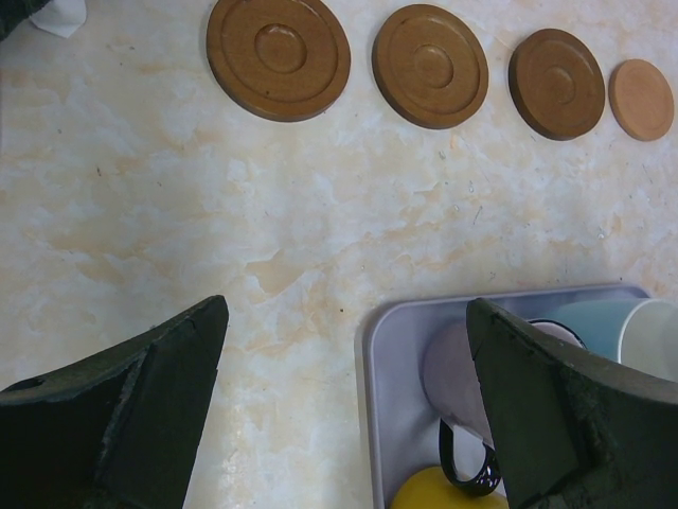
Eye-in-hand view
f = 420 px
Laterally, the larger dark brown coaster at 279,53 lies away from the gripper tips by five centimetres left.
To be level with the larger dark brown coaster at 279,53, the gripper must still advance twenty-four centimetres.
